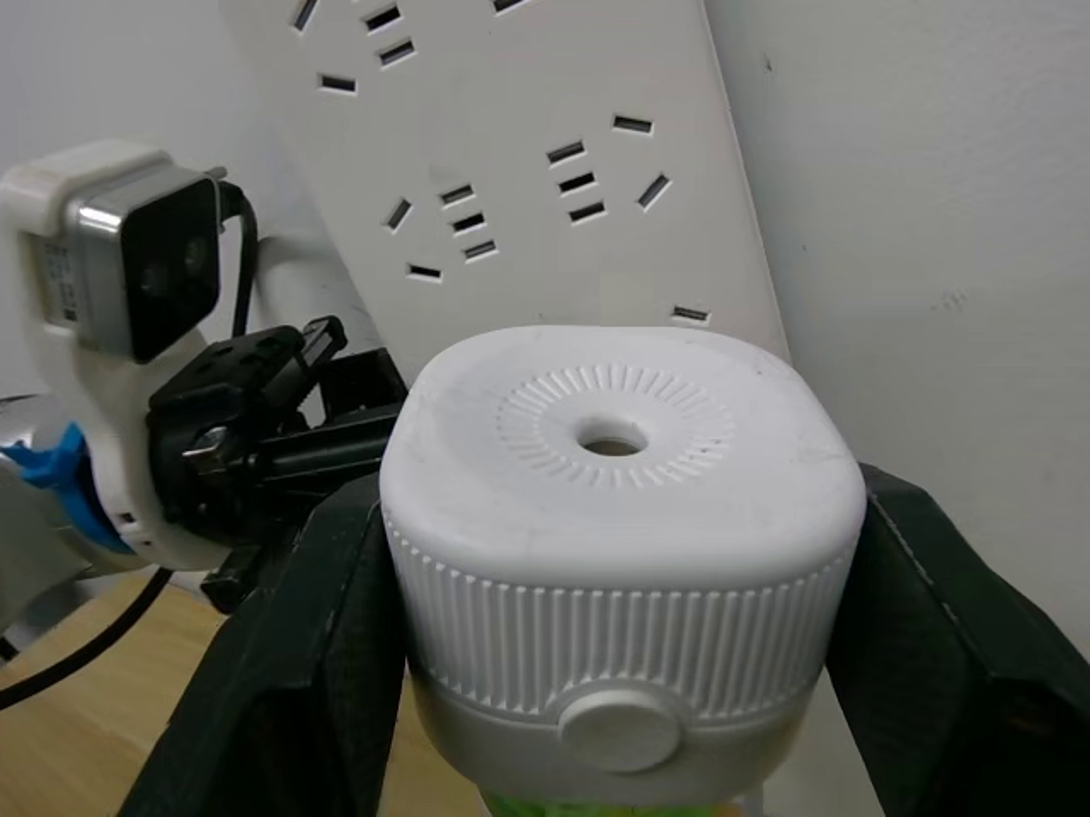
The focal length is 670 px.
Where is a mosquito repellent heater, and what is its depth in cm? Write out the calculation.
Position in the image: (622, 509)
Opposite edges: (395, 562), (847, 571)
Size in pixels = √((847 − 395)² + (571 − 562)²) = 452 px
True size ≈ 4.8 cm
Depth = focal length × true size / size in pixels = 670 × 4.8 / 452 = 7.1 cm
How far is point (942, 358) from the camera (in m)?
0.157
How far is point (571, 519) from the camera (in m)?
0.066
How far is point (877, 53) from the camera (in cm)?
13.1
